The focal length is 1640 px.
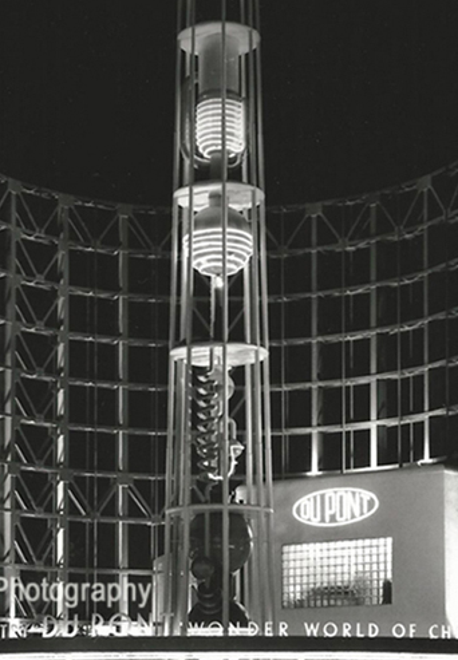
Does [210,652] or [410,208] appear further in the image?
[410,208]

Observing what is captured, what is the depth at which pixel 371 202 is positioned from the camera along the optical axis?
6933cm

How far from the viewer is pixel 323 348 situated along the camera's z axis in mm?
70456

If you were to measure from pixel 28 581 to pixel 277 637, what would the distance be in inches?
954

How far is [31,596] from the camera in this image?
221 ft

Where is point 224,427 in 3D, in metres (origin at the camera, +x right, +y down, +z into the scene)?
(-0.15, 3.15, 52.70)

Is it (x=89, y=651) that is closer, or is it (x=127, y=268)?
(x=89, y=651)

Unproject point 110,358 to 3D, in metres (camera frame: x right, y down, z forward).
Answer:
(-5.17, 1.23, 71.25)

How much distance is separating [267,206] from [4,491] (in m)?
17.2

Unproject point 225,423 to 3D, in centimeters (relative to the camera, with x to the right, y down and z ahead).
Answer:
(-11, 303, 5280)

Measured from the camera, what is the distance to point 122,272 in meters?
71.1

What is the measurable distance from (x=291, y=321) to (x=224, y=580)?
22.6m

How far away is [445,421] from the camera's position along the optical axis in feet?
214

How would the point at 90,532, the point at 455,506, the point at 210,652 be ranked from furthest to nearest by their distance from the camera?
the point at 90,532
the point at 455,506
the point at 210,652

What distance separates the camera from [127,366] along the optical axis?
2812 inches

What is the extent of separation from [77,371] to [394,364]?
13589 mm

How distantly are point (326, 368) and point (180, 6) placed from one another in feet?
66.3

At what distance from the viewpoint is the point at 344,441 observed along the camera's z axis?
68825 millimetres

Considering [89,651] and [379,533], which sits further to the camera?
[379,533]

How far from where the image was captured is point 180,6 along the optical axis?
5567 cm

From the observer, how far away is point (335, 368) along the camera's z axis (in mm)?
70181

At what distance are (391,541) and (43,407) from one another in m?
17.3

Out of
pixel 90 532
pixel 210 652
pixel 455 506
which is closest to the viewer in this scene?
pixel 210 652
